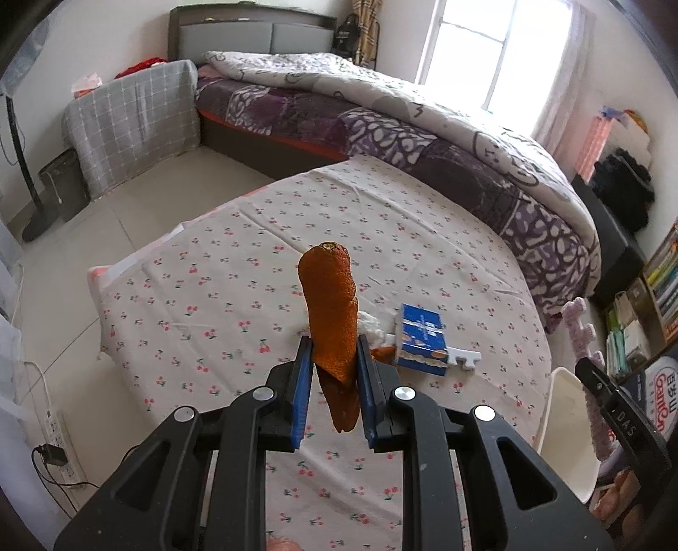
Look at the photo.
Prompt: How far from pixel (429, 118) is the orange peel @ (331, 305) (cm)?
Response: about 71.7 cm

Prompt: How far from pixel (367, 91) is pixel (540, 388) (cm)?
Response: about 87.7 cm

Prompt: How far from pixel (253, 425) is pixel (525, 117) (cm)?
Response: about 277.9 cm

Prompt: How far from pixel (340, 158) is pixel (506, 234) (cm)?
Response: about 49.0 cm

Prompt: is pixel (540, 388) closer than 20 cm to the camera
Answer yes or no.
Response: no

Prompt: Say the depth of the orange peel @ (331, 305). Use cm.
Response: about 11.3 cm

